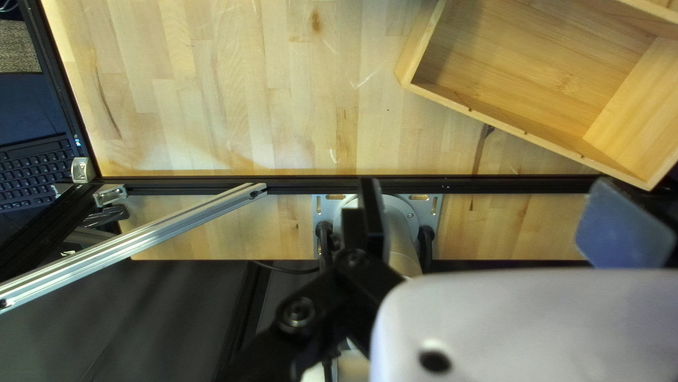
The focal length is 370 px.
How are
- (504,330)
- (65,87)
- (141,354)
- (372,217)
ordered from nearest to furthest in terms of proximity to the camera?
(504,330), (372,217), (65,87), (141,354)

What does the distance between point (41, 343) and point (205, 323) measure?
363 mm

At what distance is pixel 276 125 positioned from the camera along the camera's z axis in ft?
1.582

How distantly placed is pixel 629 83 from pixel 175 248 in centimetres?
65.3

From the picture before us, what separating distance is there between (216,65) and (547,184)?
46.2 cm

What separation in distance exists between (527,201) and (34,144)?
86.1cm

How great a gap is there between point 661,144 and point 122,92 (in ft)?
2.007

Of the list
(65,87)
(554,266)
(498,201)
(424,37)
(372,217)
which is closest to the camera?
(372,217)

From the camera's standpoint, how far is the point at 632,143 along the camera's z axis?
416 millimetres

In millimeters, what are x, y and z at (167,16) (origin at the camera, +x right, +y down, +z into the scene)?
(-185, -190, 417)

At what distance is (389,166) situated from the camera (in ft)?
1.677

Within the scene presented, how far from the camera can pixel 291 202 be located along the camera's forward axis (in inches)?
21.29

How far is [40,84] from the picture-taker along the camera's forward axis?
65.4 centimetres

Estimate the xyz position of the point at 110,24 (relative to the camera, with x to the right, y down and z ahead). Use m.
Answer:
(-0.252, -0.183, 0.422)

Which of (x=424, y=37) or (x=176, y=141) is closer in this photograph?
(x=424, y=37)

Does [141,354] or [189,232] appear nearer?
[189,232]

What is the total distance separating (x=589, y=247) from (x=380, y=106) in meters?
0.344

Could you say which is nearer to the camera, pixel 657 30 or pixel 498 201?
pixel 657 30

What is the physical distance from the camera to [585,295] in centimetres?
8.3

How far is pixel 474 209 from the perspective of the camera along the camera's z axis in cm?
54.6

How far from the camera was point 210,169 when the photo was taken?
1.689 ft

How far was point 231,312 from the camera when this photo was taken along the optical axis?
3.199 feet

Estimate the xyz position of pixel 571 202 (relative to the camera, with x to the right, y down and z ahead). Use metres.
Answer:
(0.350, 0.025, 0.540)
